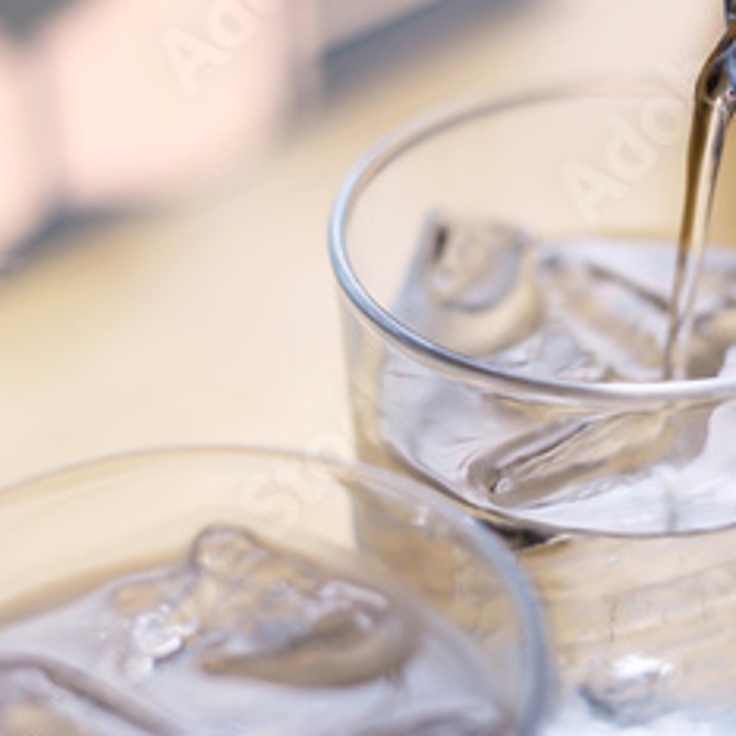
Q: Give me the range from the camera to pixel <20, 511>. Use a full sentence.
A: Along the camera's viewing axis, pixel <20, 511> is 36.7 cm out.
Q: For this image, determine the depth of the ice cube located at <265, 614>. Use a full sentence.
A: The camera's distance to the ice cube located at <265, 614> comes out to 36.5 cm.
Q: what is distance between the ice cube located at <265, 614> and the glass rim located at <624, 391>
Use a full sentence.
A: The segment joining the ice cube located at <265, 614> and the glass rim located at <624, 391> has a length of 4.9 cm.
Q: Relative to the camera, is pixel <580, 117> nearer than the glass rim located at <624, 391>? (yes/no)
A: No
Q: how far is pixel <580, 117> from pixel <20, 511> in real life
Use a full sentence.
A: Going straight from pixel <20, 511> to pixel <580, 117> covers 11.6 cm.
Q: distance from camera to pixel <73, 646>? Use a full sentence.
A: The z-distance from the camera to pixel <73, 646> is 36.5 cm.
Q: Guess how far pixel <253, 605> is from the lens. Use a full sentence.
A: Seen from the camera, pixel <253, 605> lies at a depth of 36.5 cm.
